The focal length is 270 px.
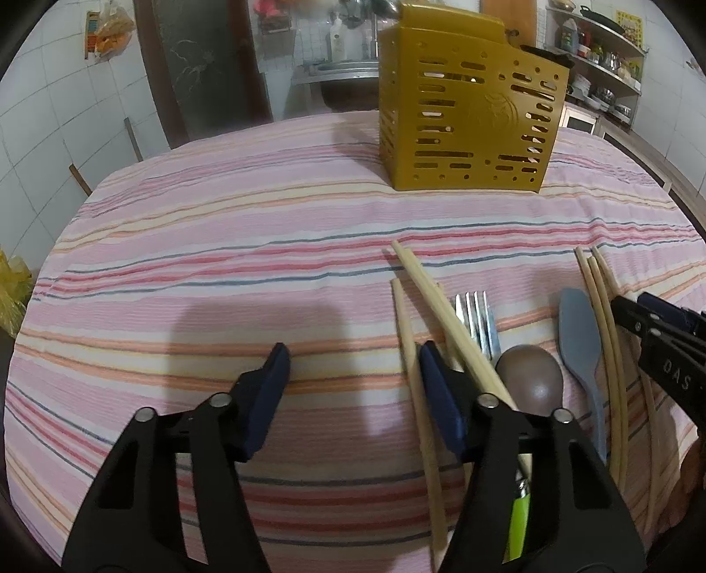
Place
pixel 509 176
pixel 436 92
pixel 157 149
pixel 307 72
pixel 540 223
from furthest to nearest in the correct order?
pixel 157 149 > pixel 307 72 > pixel 509 176 > pixel 540 223 > pixel 436 92

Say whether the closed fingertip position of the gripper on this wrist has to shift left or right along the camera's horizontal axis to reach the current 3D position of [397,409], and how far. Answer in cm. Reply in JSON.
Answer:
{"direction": "right", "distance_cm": 1.9}

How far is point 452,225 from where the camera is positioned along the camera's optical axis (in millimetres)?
174

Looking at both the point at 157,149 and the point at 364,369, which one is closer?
the point at 364,369

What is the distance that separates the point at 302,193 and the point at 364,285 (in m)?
0.102

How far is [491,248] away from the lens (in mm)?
158

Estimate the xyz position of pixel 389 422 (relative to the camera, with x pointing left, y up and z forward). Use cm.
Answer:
(-1.5, -5.8, 10.1)

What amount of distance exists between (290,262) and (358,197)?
7.5cm

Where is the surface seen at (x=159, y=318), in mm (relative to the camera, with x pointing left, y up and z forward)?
(118, -23, 135)

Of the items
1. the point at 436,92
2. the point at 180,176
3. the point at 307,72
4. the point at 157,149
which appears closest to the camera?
the point at 436,92

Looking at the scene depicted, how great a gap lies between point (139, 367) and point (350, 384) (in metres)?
0.121

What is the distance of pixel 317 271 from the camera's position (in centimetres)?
15.3

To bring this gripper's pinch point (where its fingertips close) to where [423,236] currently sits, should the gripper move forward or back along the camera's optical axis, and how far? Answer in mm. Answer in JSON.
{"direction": "forward", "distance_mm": 37}

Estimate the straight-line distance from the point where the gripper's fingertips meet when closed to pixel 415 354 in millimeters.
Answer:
31

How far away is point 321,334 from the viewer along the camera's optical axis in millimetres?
129

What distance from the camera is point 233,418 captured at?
6.9 cm

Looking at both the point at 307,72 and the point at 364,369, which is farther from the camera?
the point at 307,72

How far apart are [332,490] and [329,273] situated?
0.111 metres

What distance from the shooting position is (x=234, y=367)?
11.8 centimetres

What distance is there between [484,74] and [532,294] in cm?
15.2

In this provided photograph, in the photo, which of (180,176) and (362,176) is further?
(180,176)

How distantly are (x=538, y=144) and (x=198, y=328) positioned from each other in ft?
0.943

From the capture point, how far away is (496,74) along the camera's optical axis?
0.130 metres

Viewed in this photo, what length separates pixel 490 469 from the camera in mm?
47

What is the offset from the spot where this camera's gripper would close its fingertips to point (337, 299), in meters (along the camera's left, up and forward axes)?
(0.008, 0.025, 0.011)

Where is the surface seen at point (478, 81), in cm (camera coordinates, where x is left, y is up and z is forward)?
(-8.7, 13.9, 13.7)

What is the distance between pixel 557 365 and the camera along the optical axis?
0.346 ft
